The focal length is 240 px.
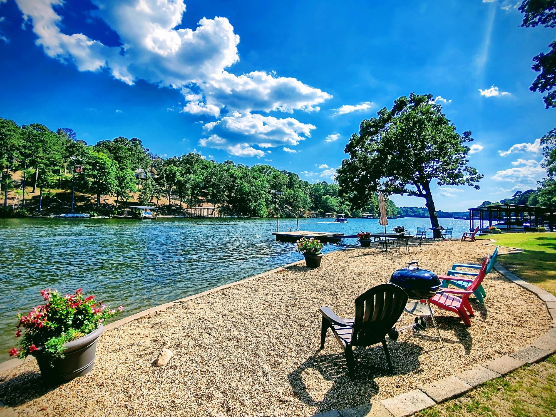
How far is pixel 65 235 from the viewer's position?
23797 millimetres

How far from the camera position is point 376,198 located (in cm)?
2420

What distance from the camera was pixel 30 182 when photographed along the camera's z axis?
5253 cm

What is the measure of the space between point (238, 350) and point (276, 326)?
1016mm

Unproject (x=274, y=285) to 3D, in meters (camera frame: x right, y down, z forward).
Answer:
(-0.12, 2.38, 7.36)

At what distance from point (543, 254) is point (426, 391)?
12.3 m

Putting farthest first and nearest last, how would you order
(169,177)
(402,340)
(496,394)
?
(169,177)
(402,340)
(496,394)

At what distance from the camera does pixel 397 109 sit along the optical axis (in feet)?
73.3

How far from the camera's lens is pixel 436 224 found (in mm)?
22078

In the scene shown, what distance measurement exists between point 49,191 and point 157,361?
68.7 metres

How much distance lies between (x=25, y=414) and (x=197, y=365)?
170 cm

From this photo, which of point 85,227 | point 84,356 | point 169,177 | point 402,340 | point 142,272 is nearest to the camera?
point 84,356

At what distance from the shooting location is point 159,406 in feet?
8.24

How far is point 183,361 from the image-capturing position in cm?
337

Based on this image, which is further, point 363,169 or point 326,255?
point 363,169

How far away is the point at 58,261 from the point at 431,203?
27.0 meters

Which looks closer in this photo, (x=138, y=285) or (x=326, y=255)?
(x=138, y=285)

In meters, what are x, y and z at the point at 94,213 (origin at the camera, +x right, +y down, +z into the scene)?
(-41.06, 1.03, 53.38)

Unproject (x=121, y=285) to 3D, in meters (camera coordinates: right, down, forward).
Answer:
(-5.52, 2.69, 8.39)

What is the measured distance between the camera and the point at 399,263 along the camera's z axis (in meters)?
10.2

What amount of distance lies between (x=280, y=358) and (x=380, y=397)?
4.46 feet

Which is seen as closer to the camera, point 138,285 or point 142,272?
point 138,285

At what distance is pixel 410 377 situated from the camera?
288cm
